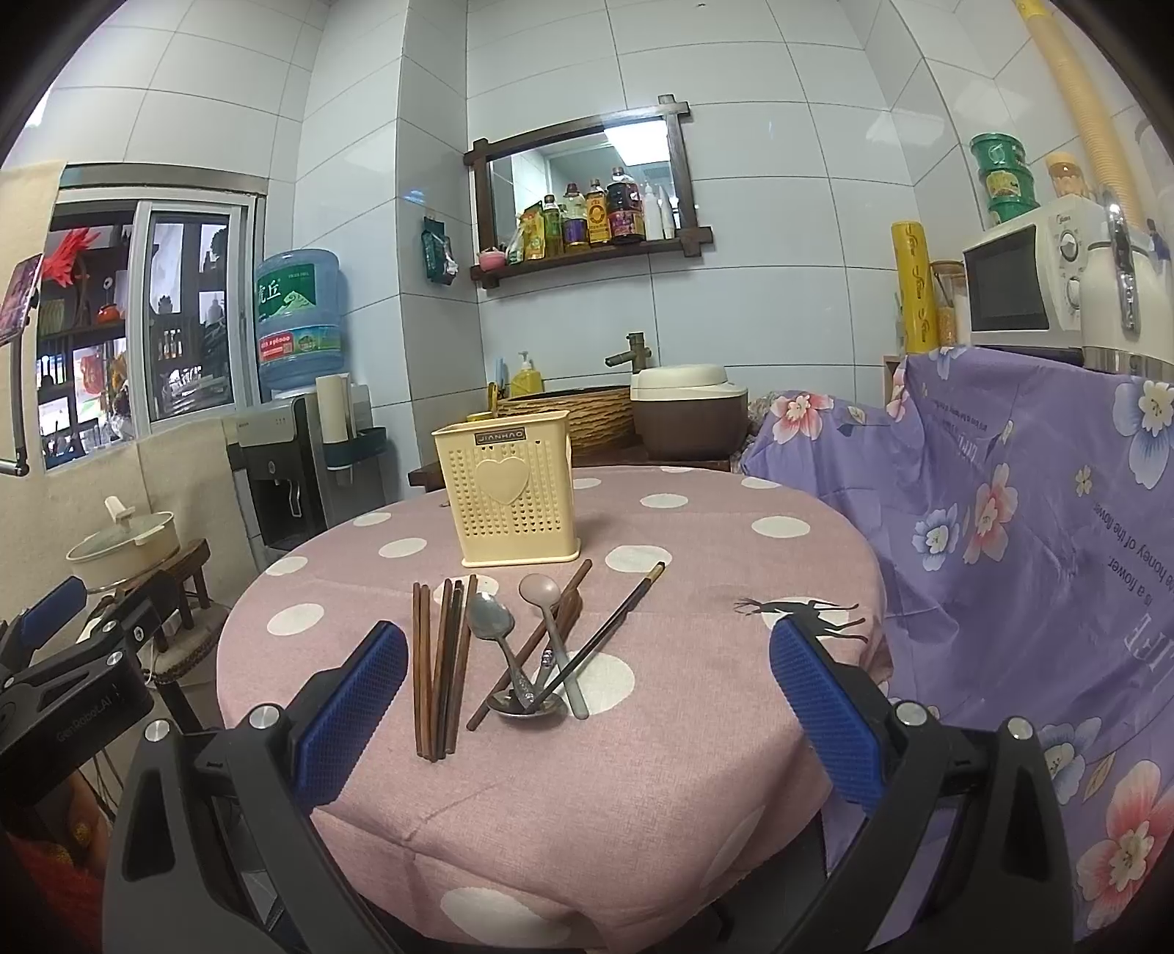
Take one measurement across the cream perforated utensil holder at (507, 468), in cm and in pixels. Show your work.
Real size ≈ 13.3 cm
Edge pixels: (448, 495), (571, 485)
Size in the image = √((571 - 448)² + (495 - 485)²) = 123 px
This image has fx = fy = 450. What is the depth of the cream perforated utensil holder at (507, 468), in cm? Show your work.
Distance from the camera = focal length · real size / size in the image = 450 · 13.3 / 123 = 48.7 cm
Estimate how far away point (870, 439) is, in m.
0.746
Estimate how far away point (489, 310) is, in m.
1.403
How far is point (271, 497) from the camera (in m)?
1.046
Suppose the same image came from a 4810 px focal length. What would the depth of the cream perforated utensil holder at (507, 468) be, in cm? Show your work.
Distance from the camera = focal length · real size / size in the image = 4810 · 13.3 / 123 = 520.1 cm
